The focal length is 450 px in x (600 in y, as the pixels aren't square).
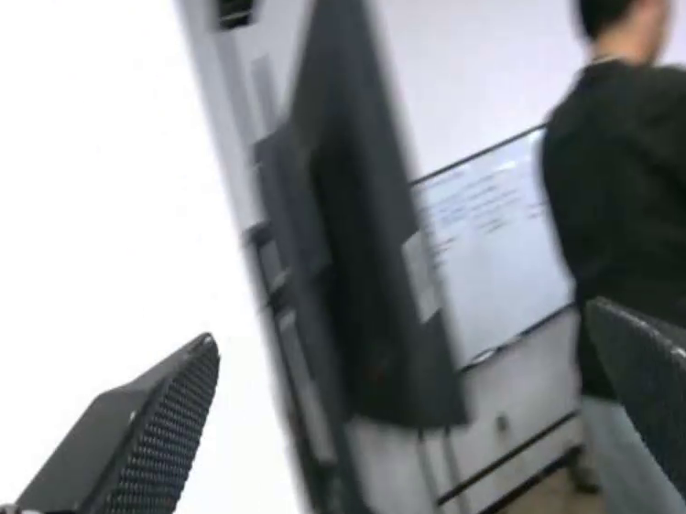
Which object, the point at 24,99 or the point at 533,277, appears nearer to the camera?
the point at 24,99

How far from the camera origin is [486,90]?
250.1cm

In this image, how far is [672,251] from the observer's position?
863 millimetres

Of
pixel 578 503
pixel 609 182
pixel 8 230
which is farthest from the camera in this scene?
pixel 578 503

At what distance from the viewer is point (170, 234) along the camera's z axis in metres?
0.516

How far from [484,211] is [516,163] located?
0.289 meters

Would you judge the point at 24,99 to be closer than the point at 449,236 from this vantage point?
Yes

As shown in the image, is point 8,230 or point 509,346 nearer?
point 8,230

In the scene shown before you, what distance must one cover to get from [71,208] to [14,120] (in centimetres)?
9.2

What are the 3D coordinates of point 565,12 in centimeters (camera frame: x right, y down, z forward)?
(135.2, -111.6, 266.4)

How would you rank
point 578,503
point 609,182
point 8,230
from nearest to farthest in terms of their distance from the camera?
point 8,230 < point 609,182 < point 578,503

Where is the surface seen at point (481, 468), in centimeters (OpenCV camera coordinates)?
(77.4, 88.8, 239.5)

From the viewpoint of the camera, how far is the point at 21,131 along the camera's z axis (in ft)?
1.609

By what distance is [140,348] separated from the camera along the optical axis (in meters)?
0.494

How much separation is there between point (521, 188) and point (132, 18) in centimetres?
226.5

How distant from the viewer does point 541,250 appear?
2.415 metres

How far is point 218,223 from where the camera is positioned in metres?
0.530

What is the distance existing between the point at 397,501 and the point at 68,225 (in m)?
2.273

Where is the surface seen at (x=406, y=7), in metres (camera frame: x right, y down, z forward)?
(0.353, -1.039, 2.488)

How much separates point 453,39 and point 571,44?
0.766m

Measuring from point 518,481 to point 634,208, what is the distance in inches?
74.81

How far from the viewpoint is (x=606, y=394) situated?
0.953 meters

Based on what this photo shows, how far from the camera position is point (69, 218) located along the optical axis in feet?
1.612
